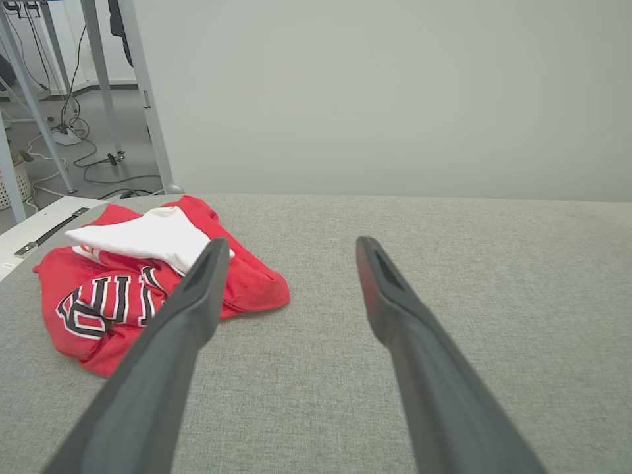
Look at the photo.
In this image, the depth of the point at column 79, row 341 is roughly 8.2 inches.
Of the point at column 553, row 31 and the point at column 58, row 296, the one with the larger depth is the point at column 553, row 31.
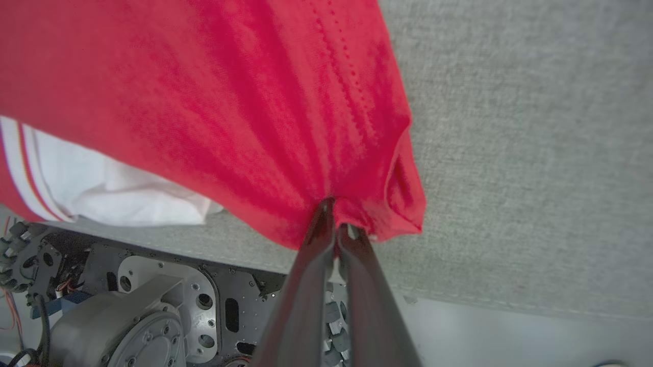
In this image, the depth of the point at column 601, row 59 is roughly 2.8 inches.
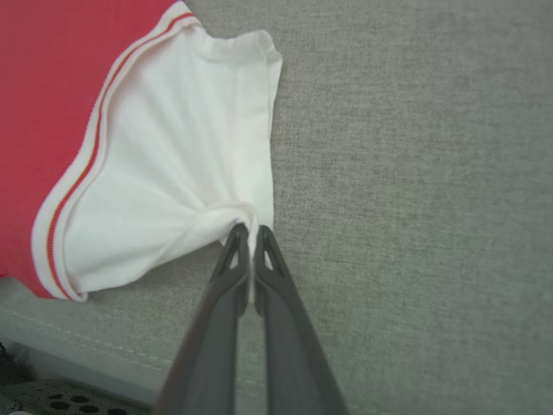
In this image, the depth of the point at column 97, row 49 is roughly 5.8 inches.
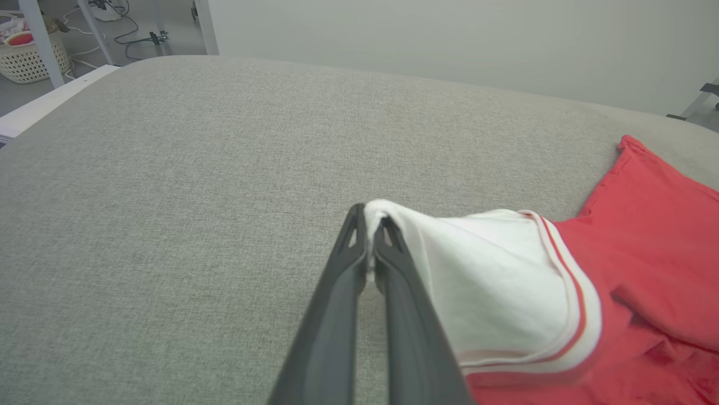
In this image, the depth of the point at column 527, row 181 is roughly 10.0 inches.
